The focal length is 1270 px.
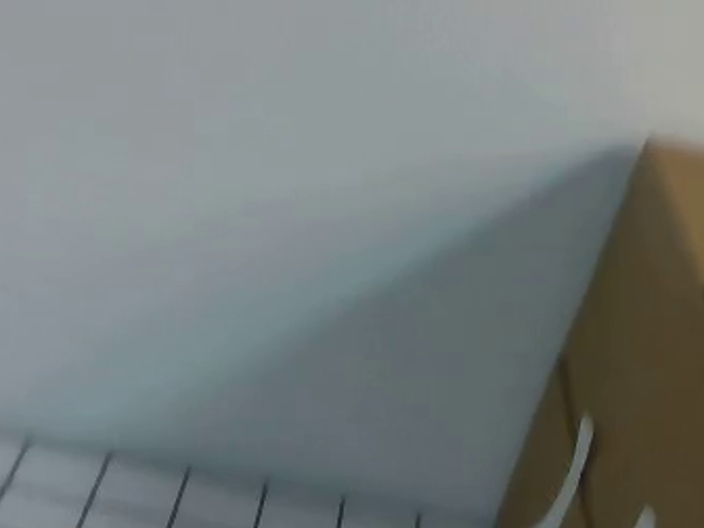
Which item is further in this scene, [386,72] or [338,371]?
[338,371]

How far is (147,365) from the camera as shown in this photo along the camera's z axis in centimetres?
74.2

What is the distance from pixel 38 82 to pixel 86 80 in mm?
25

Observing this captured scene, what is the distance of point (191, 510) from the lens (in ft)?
2.510

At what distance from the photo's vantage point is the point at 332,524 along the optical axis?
775mm

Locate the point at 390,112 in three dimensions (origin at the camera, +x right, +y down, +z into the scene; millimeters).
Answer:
(19, -76, 636)

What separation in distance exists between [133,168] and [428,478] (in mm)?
261

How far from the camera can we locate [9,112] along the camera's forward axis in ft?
2.162

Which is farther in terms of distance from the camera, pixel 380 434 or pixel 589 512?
pixel 380 434

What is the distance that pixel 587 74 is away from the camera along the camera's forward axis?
2.014 feet

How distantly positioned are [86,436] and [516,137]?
327 mm

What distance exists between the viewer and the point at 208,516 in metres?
0.764

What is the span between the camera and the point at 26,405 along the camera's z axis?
76.9cm

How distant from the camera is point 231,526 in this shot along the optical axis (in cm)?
75.9

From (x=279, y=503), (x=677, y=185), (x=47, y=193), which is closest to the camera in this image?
(x=677, y=185)

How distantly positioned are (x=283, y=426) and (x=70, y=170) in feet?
0.652

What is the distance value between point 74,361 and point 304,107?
0.220m

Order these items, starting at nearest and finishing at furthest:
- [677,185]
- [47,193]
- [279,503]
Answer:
1. [677,185]
2. [47,193]
3. [279,503]

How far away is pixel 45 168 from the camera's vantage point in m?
0.676

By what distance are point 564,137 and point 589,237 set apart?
61mm

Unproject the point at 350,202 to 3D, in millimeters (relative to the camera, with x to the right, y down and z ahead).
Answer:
(-1, -32, 667)

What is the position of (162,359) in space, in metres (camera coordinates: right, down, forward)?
(-0.109, 0.055, 0.738)

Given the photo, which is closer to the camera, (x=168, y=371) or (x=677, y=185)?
(x=677, y=185)
